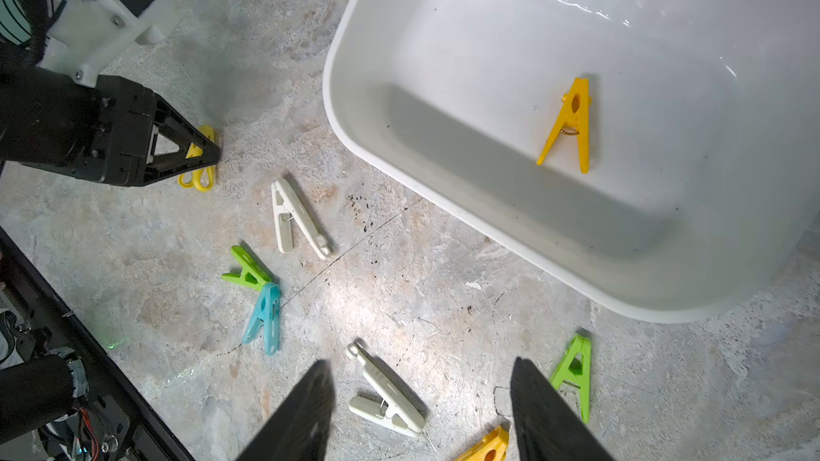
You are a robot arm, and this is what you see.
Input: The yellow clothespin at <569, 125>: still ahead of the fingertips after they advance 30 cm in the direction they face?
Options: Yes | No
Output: No
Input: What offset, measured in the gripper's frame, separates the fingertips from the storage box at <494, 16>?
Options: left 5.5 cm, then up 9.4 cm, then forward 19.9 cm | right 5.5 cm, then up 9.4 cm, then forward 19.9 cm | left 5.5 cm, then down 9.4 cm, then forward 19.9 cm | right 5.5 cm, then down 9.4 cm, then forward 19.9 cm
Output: right 5.5 cm, then up 9.4 cm, then forward 19.9 cm
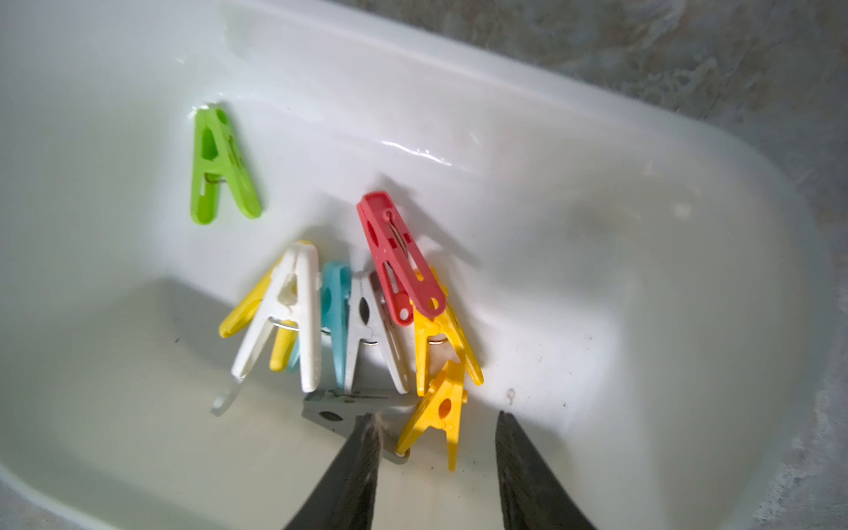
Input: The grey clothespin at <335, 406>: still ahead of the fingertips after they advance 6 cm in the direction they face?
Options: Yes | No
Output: No
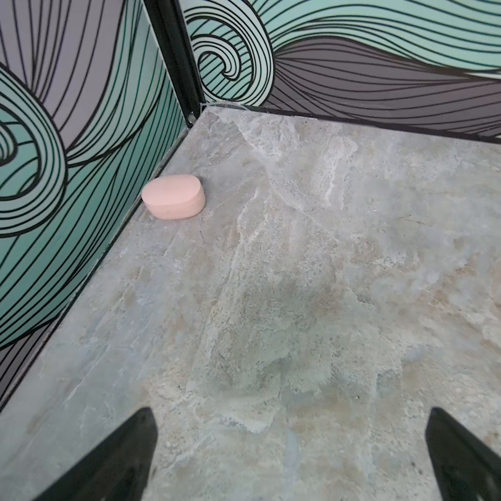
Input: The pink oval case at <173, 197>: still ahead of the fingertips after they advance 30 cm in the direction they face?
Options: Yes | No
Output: No
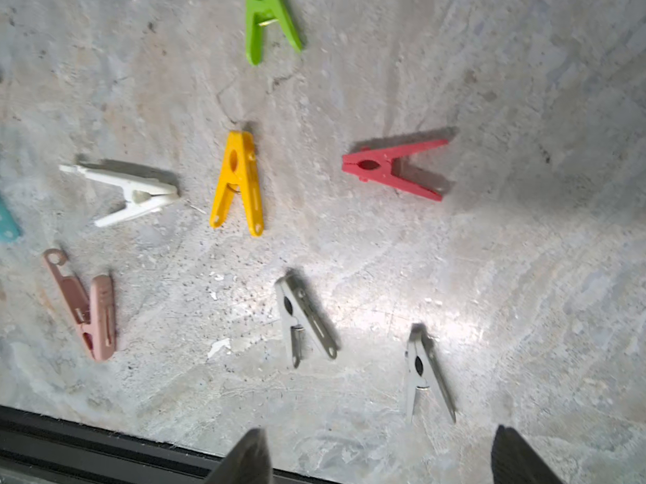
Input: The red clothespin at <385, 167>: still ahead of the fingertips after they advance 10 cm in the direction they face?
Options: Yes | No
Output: Yes
